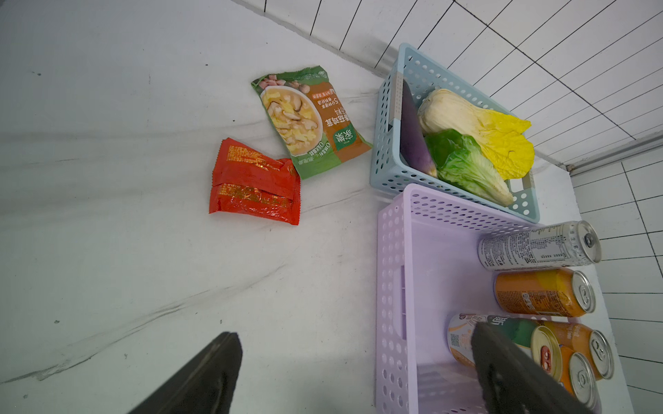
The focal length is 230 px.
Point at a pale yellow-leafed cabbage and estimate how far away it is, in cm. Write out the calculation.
Pixel: (496, 130)
Opposite edges: (424, 99), (533, 159)
Size in the image = √((533 − 424)² + (159 − 99)²) = 124 px
Physical size ≈ 20.3 cm
Depth = focal length × physical size ÷ size in the image = 230 × 20.3 ÷ 124 = 37.7 cm
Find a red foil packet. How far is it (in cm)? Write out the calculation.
Pixel: (256, 183)
Opposite edges: (212, 174), (300, 187)
Size in the image = √((300 − 212)² + (187 − 174)²) = 89 px
Physical size ≈ 9.8 cm
Depth = focal length × physical size ÷ size in the image = 230 × 9.8 ÷ 89 = 25.3 cm
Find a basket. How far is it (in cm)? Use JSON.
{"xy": [426, 76], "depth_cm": 38.5}
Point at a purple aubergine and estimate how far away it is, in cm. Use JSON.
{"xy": [415, 153], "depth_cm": 33.8}
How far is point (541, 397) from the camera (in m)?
0.065
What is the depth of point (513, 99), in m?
0.512
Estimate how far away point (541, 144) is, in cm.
63.2
